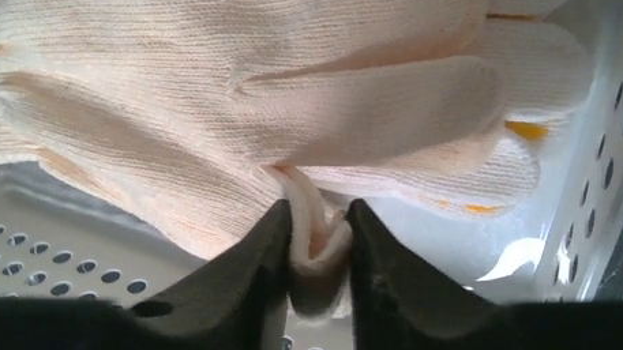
Estimate the left/right move needed to align the gripper with the cream-white knit glove located at x=173, y=51.
4.2 cm to the left.
Along the approach direction, how far is the cream-white knit glove located at x=173, y=51 past the fingertips?
3.5 cm.
